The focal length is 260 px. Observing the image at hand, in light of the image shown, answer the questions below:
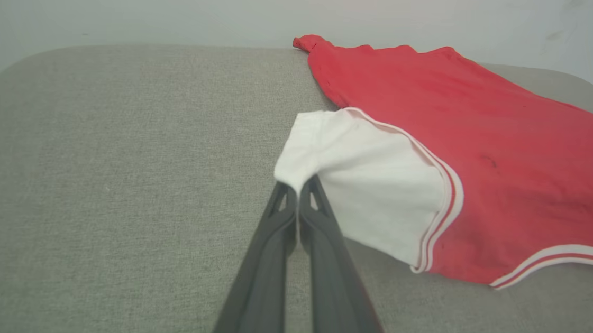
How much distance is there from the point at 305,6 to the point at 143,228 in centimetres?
49.4

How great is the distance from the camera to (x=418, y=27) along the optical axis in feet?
1.839

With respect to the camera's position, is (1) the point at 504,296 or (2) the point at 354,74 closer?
(1) the point at 504,296

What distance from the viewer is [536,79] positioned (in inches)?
17.52

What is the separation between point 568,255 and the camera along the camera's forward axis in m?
0.217

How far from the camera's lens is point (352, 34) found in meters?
0.557

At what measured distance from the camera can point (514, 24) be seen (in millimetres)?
576

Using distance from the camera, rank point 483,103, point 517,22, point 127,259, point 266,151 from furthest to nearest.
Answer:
point 517,22 → point 483,103 → point 266,151 → point 127,259

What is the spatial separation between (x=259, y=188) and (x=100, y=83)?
0.242 m

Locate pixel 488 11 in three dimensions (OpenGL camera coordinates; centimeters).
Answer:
(44.1, 35.6, -54.6)

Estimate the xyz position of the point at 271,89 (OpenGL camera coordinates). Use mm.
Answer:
(-32, 96, -322)

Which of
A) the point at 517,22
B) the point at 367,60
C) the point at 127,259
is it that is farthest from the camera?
the point at 517,22

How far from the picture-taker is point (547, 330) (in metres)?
0.191

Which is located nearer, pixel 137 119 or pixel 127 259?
pixel 127 259

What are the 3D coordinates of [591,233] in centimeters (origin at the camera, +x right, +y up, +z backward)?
(27.6, -6.4, -21.7)

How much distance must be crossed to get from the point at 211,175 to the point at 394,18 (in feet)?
1.755

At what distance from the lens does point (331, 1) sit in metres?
0.500

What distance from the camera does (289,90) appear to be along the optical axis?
324mm

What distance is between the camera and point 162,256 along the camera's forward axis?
190mm

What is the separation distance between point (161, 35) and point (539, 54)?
955 mm

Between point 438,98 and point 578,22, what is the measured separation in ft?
2.179

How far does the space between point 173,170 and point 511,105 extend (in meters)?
0.429
